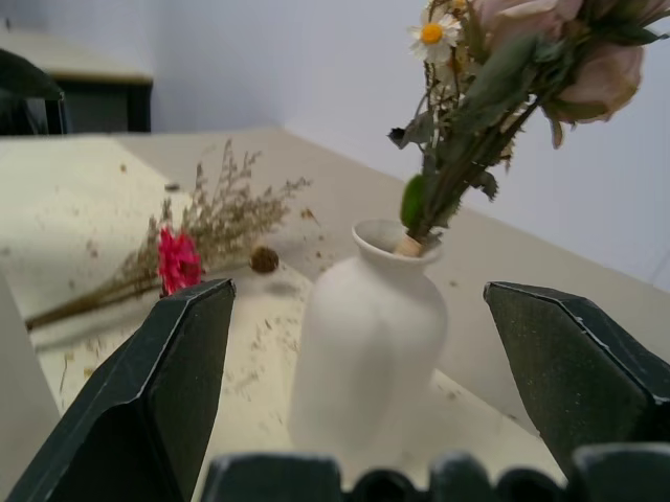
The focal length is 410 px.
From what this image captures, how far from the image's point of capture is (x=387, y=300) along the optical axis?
194mm

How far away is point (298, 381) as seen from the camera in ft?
0.78

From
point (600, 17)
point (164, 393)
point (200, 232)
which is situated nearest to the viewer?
point (164, 393)

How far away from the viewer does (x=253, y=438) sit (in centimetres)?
24.7

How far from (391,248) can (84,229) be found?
367 millimetres

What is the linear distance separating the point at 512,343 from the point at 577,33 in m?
0.13

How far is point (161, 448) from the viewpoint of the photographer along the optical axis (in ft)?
0.20

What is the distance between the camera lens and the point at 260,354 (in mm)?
313

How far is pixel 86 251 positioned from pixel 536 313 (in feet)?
1.38

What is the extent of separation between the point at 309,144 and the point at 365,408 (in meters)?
0.78

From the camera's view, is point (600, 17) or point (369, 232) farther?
point (369, 232)

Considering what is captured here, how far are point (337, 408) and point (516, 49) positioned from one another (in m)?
0.18

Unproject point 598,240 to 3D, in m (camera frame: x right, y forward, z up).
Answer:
(0.375, 0.578, 0.015)

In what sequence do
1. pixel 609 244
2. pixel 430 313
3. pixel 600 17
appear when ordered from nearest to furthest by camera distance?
pixel 600 17 < pixel 430 313 < pixel 609 244

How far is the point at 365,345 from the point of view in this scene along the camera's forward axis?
0.19 meters

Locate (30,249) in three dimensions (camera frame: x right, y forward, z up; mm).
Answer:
(-281, 382, 1)

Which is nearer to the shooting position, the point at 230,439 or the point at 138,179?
the point at 230,439

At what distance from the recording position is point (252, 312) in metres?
0.36

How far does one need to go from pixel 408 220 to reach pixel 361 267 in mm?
32

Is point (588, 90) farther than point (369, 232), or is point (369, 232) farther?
point (369, 232)

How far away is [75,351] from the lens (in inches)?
11.09

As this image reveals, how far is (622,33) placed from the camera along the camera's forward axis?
0.513ft

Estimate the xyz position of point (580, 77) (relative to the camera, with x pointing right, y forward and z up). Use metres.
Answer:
(0.102, 0.169, 0.071)
